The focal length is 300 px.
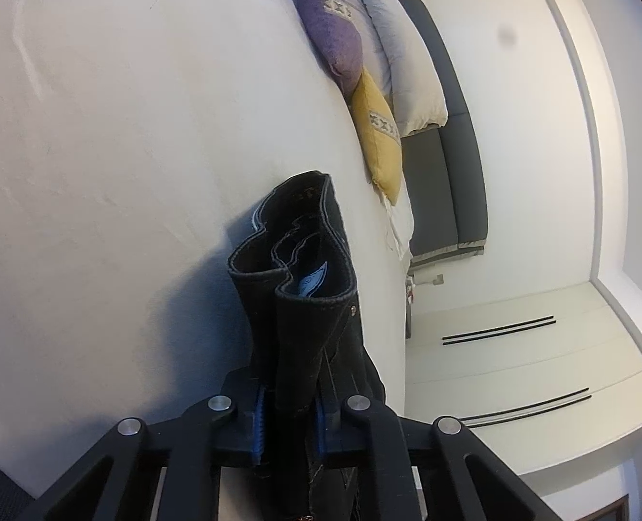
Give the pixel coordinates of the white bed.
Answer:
(81, 177)

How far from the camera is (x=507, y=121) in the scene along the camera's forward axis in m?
1.83

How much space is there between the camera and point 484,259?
97.11 inches

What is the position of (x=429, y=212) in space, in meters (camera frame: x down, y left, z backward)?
(-0.396, -0.899, -2.323)

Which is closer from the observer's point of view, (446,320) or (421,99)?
(421,99)

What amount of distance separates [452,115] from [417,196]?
2.392ft

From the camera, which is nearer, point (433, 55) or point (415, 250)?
point (433, 55)

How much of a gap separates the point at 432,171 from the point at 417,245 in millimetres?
651

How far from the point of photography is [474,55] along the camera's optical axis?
63.97 inches

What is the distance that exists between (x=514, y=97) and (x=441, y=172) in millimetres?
953

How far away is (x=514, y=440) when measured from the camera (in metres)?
1.31

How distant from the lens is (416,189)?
2244mm

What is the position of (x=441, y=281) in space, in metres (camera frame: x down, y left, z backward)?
(0.193, -1.154, -2.663)

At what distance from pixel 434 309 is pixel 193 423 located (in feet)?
9.98

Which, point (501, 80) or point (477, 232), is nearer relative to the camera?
point (501, 80)

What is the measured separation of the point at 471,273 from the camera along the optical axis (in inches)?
101.22

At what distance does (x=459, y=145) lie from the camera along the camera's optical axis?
2.01 metres

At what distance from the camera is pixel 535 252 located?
7.496 feet
